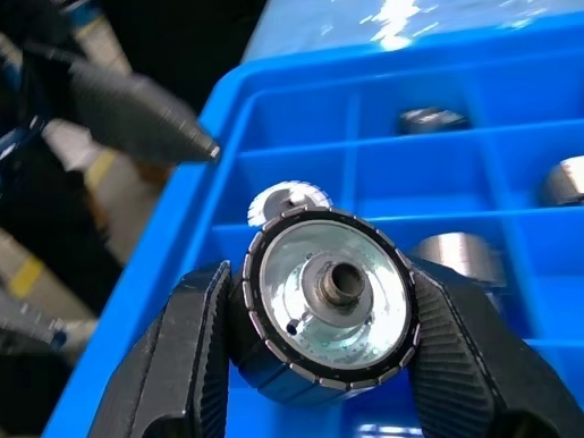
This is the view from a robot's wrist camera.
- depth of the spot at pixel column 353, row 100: 8.8 inches
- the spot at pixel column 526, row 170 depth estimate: 7.4 inches
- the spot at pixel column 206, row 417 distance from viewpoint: 2.4 inches
